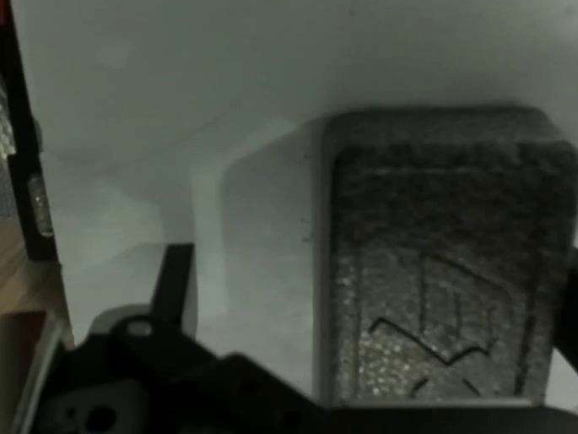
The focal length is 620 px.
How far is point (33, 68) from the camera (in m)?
0.154
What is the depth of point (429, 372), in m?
0.141
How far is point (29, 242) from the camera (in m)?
0.178
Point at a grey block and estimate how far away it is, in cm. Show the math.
Location: (453, 181)
Edge pixels: (321, 255), (569, 255)
Span in pixels = 569 − 321 = 248 px
Real span ≈ 5.1 cm
Depth = focal length × real span ÷ span in pixels = 620 × 5.1 ÷ 248 = 12.8 cm
